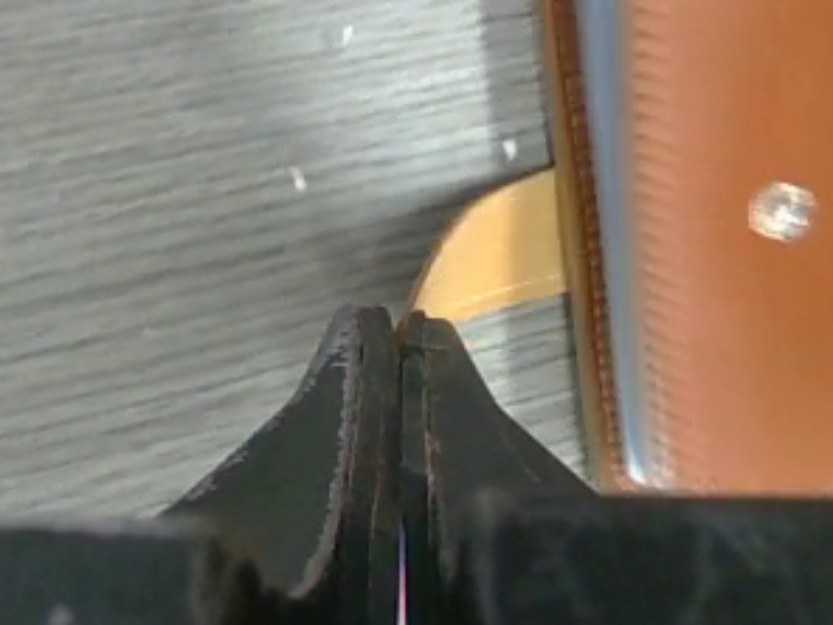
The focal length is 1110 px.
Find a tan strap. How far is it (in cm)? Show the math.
Position in the image: (496, 260)
Endpoints: (427, 266), (557, 230)
Apparent span = √((557 - 427)² + (266 - 230)²) = 135 px
Actual span ≈ 2.2 cm
Distance from the camera = focal length · actual span / apparent span = 1110 · 2.2 / 135 = 18.1 cm
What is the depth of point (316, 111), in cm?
16.8
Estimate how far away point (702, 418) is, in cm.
16.4
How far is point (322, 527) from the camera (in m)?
0.08
